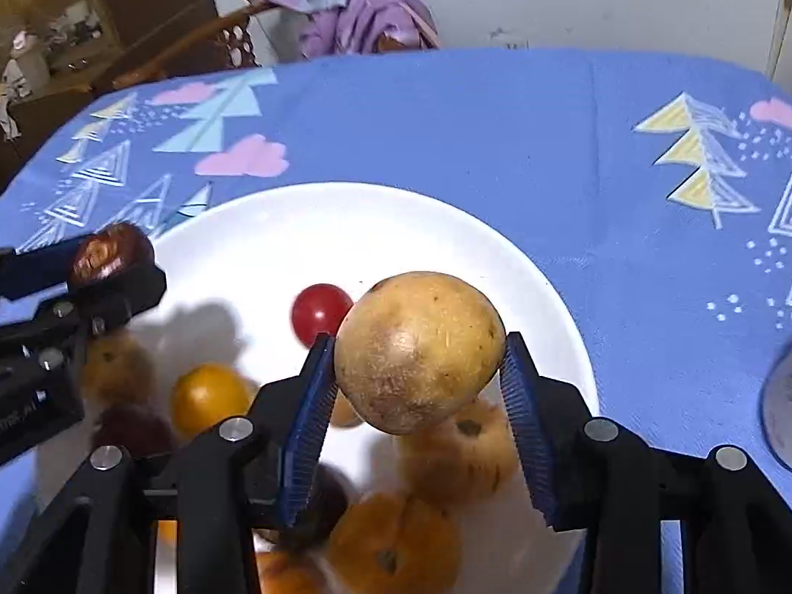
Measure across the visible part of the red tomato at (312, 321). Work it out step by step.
Real span ≈ 2.9 cm
Edge pixels: (301, 341), (333, 285)
Span in pixels = √((333 − 301)² + (341 − 285)²) = 64 px
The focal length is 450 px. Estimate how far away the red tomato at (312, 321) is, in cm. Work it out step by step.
Depth = focal length × real span / span in pixels = 450 × 2.9 / 64 = 20.4 cm
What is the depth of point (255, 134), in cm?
35.3
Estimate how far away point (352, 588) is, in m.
0.110
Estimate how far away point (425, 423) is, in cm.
10.1
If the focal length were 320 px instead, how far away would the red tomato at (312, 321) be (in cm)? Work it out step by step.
Depth = focal length × real span / span in pixels = 320 × 2.9 / 64 = 14.5 cm
